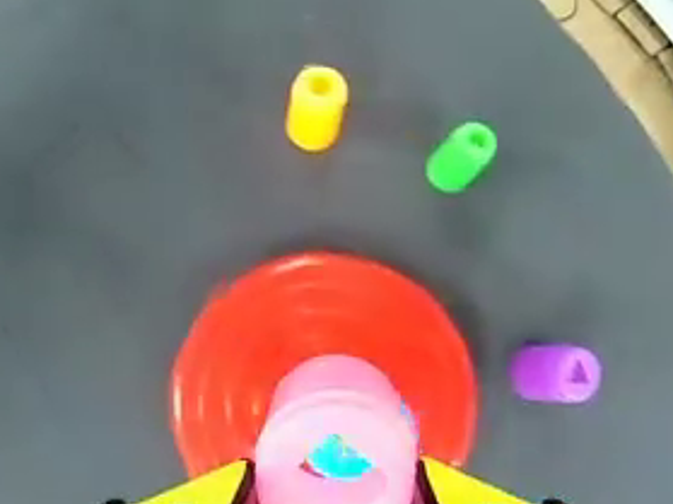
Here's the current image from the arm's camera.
- Estimate depth: the green cylinder. Not visible? Then just say 'N/A'.
- 28.4 cm
- What distance separates the purple cylinder from the camera? Not visible? Then just say 'N/A'.
- 25.8 cm
